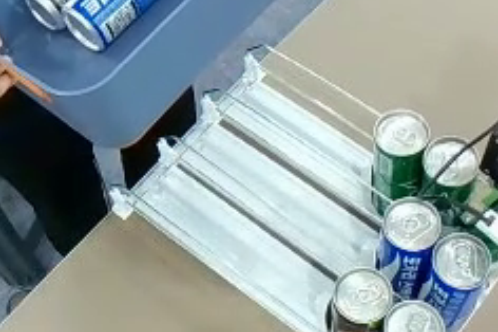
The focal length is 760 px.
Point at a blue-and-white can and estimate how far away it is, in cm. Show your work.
Location: (414, 227)
Endpoints: (379, 240), (430, 255)
Span in the image = √((430 − 379)² + (255 − 240)²) = 53 px
Actual span ≈ 4.6 cm
Depth = focal length × actual span / span in the image = 760 × 4.6 / 53 = 66.0 cm
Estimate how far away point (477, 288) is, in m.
0.618
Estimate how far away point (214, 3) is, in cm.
60.9
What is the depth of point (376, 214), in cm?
80.0
